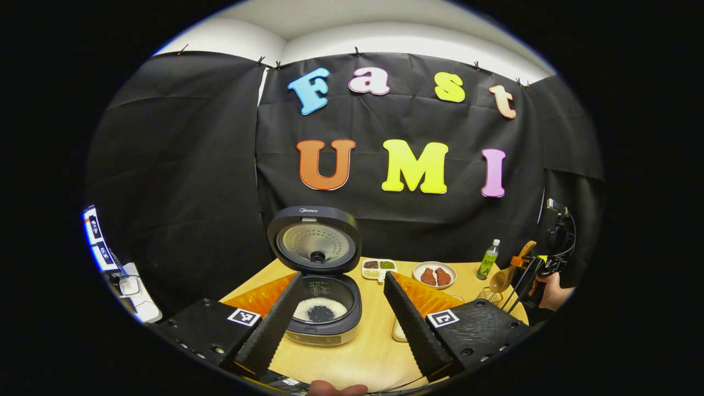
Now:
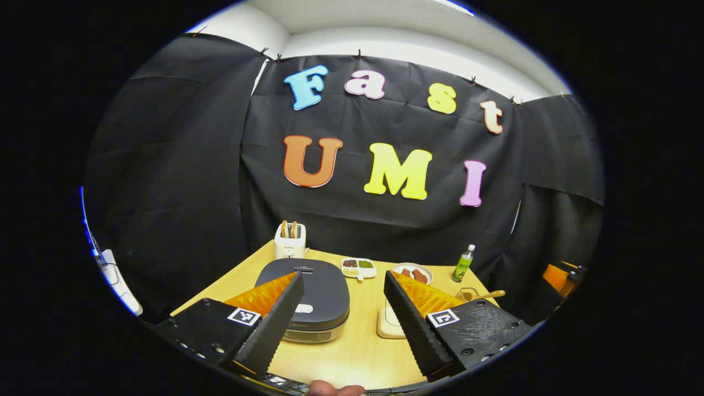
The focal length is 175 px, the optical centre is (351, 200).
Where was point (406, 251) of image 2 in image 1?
[430, 248]
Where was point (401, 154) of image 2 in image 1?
[415, 148]
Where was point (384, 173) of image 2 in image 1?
[401, 169]
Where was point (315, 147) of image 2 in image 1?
[328, 150]
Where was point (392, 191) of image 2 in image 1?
[411, 187]
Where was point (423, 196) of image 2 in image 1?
[443, 189]
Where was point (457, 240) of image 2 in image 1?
[483, 233]
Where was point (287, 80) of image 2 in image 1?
[290, 86]
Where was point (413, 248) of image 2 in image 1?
[438, 245]
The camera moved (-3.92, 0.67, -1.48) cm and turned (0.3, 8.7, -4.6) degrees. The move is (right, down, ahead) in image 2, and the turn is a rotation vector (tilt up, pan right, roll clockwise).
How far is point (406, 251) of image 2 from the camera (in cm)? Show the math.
Same point in image 1: (430, 248)
Lens distortion: too large to triangulate
Depth ≈ 91.7 cm
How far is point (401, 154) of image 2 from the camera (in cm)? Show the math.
Same point in image 1: (415, 148)
Lens distortion: too large to triangulate
Depth ≈ 86.3 cm
